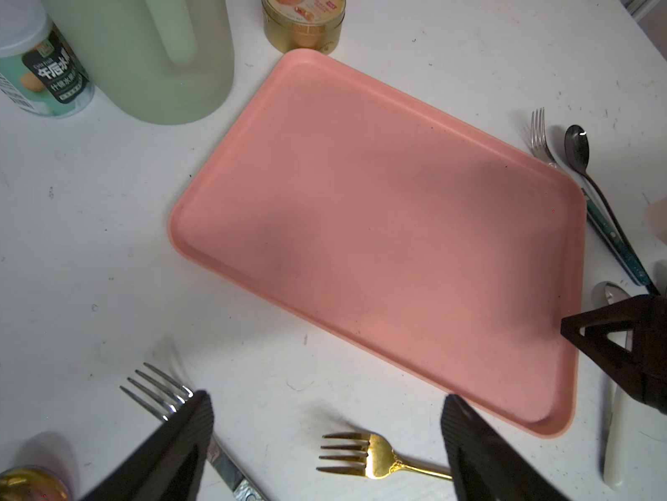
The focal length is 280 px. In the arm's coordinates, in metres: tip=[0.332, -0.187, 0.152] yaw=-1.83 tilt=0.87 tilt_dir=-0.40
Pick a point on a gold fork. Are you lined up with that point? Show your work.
Gold fork: pixel (374, 454)
Where the gripper would land if it went straight down: (301, 382)
Gap right in the image ≈ 0.057 m
Gap up in the image ≈ -0.048 m
Image right, in the arm's axes = (cos(yaw), sin(yaw)) = (cos(-1.83), sin(-1.83)) = (-0.256, -0.967)
Image up, in the arm's axes = (-sin(yaw), cos(yaw)) = (0.967, -0.256)
Move = gap right * image right + gap up * image up = 0.057 * (-0.256, -0.967) + (-0.048) * (0.967, -0.256) = (-0.061, -0.043) m
Goal = tip + move = (0.332, -0.187) + (-0.061, -0.043) = (0.271, -0.230) m
Distance to move = sqrt((-0.061)^2 + (-0.043)^2) = 0.075 m
Lined up (within 0.02 m)? 0.075 >= 0.02, so no
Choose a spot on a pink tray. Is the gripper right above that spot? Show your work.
Pink tray: pixel (354, 206)
Where the gripper would land if it went straight down: (301, 382)
Gap right in the image ≈ 0.049 m
Gap up in the image ≈ 0.152 m
Image right, in the arm's axes = (cos(yaw), sin(yaw)) = (cos(-1.83), sin(-1.83)) = (-0.256, -0.967)
Image up, in the arm's axes = (-sin(yaw), cos(yaw)) = (0.967, -0.256)
Move = gap right * image right + gap up * image up = 0.049 * (-0.256, -0.967) + 0.152 * (0.967, -0.256) = (0.134, -0.086) m
Goal = tip + move = (0.332, -0.187) + (0.134, -0.086) = (0.466, -0.273) m
Distance to move = sqrt(0.134^2 + (-0.086)^2) = 0.159 m
Lined up (within 0.02 m)? 0.159 >= 0.02, so no
